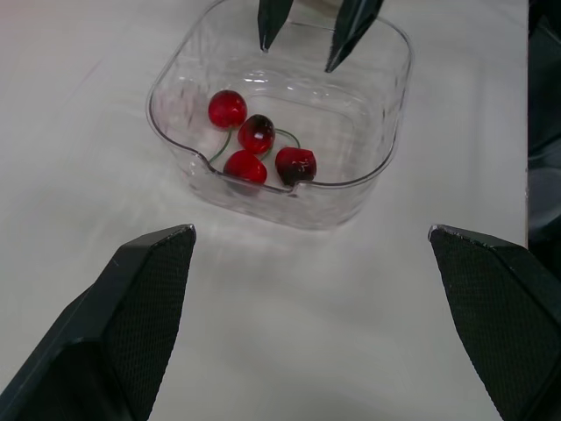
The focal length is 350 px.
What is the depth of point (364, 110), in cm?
30.4
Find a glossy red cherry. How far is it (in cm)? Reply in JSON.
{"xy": [294, 162], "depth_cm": 24.8}
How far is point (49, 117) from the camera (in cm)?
29.1
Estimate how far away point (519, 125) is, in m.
0.30
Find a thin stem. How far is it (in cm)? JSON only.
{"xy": [229, 138], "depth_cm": 28.0}
